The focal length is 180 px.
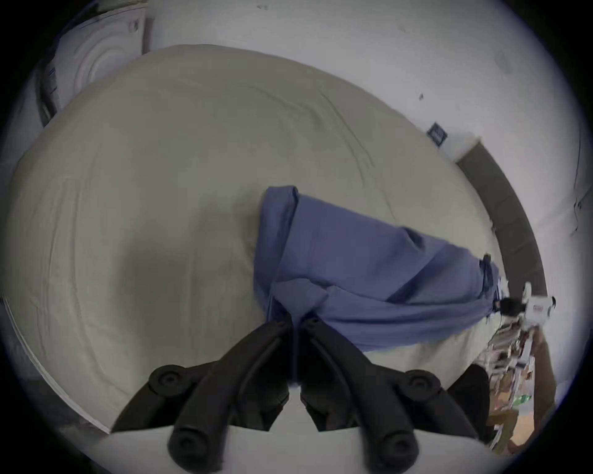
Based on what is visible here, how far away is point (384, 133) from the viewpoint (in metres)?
0.321

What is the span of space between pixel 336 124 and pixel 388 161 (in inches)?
4.17

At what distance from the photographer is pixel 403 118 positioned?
1.983 feet

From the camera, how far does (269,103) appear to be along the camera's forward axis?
201 millimetres

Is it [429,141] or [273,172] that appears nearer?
[273,172]

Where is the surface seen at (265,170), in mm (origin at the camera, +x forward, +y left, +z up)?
(146, 27, 60)

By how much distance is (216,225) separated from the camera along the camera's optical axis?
0.368 feet

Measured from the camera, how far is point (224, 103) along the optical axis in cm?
17.1

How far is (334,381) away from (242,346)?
4.4 cm

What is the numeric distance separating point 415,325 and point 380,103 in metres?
0.799

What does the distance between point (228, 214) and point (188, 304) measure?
68 mm

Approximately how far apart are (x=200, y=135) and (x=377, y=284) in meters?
0.227

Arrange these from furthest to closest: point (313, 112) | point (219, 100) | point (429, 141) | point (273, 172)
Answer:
1. point (429, 141)
2. point (313, 112)
3. point (219, 100)
4. point (273, 172)

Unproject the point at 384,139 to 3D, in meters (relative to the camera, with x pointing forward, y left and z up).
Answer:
(0.298, -0.181, 0.203)

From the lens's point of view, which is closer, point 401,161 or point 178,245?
point 178,245

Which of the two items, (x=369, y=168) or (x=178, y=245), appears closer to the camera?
(x=178, y=245)

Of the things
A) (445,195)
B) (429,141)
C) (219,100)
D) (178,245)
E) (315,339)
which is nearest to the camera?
(315,339)

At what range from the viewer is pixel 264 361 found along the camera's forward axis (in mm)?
63

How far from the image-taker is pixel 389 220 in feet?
0.603

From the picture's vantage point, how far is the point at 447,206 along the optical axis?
323mm

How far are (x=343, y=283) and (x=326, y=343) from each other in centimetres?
8.1

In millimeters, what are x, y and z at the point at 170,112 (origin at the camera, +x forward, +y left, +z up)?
(137, 152, 150)

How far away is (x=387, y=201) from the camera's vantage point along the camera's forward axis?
198 mm
